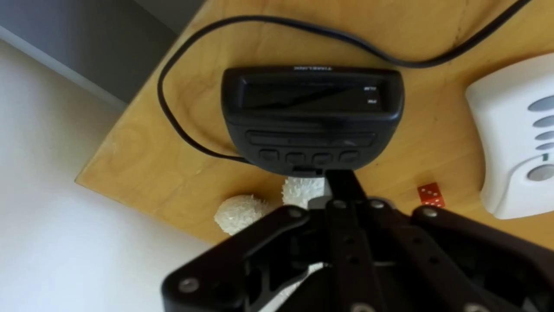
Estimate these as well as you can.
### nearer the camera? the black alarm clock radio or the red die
black alarm clock radio

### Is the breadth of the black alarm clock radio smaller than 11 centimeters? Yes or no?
yes

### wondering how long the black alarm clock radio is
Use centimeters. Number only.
9.0

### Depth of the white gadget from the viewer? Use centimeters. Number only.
17.6

